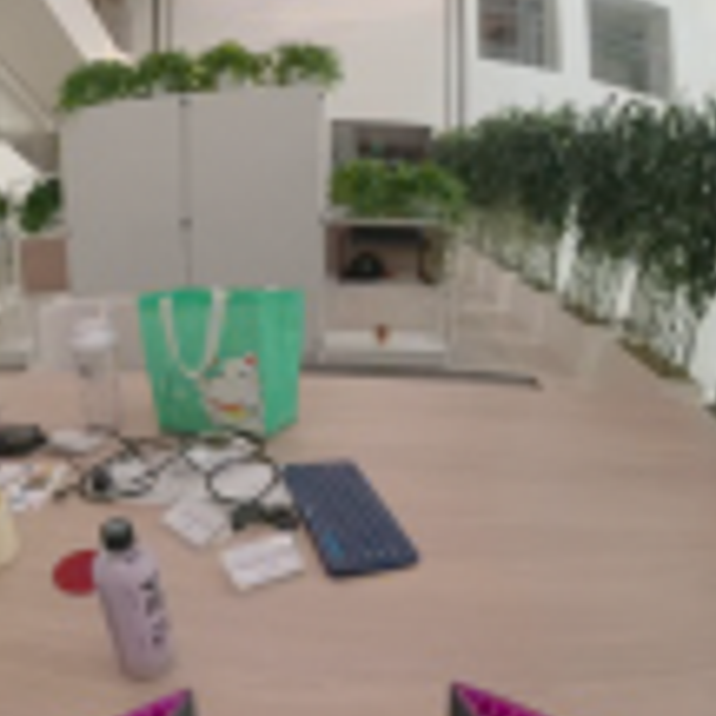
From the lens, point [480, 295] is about 5.71 meters away.
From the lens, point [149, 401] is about 1.20 meters away.
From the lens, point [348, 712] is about 0.48 meters away.
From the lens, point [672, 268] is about 2.86 meters away.
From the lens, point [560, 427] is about 1.19 meters away.
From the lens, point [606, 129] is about 3.31 meters away.
